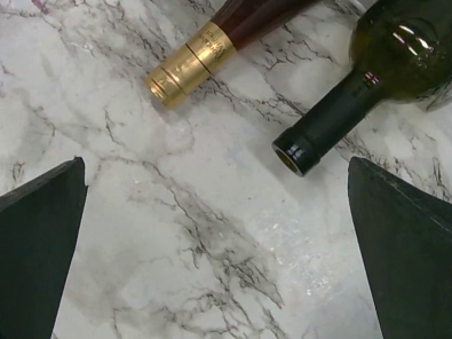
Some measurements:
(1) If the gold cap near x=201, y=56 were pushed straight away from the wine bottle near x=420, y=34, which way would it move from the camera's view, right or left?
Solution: left
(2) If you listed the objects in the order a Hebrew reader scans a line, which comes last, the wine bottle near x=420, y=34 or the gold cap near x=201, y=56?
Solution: the gold cap
